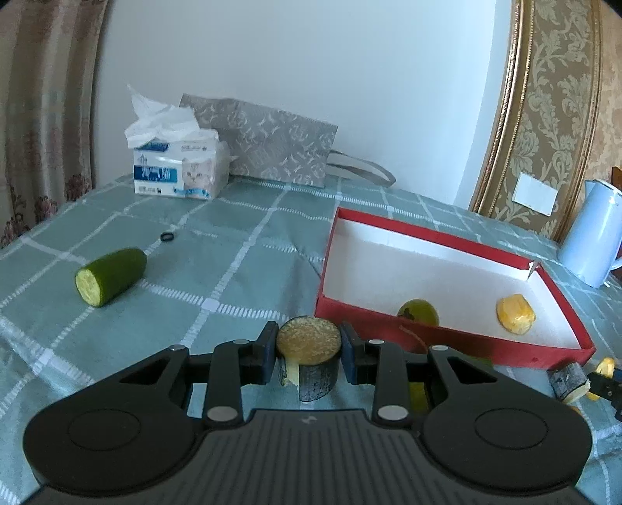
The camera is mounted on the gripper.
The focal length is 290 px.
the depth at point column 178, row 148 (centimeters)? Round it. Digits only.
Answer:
36
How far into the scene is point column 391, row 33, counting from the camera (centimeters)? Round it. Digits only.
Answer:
59
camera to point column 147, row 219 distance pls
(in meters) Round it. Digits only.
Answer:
0.32
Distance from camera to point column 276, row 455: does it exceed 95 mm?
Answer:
nope
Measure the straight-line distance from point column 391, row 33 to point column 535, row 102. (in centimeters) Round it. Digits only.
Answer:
44
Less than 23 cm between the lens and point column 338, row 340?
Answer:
yep
